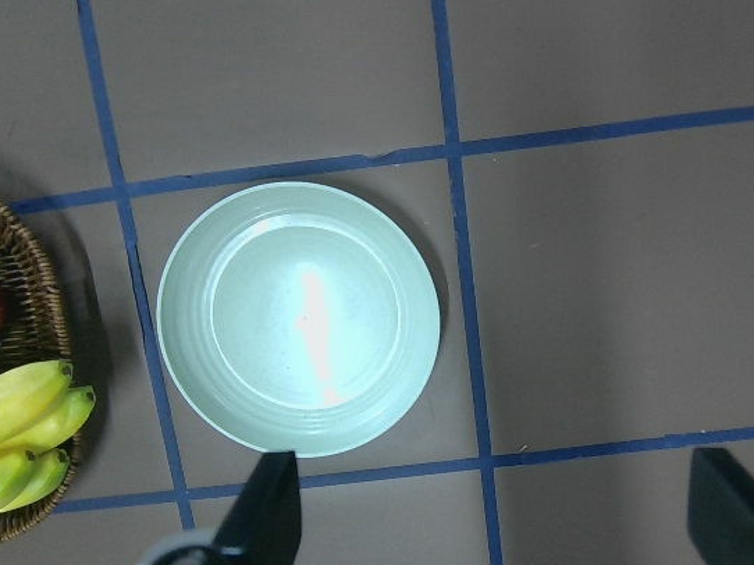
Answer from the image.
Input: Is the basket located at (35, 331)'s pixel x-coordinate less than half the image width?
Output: yes
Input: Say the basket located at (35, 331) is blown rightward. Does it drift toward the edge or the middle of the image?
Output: the middle
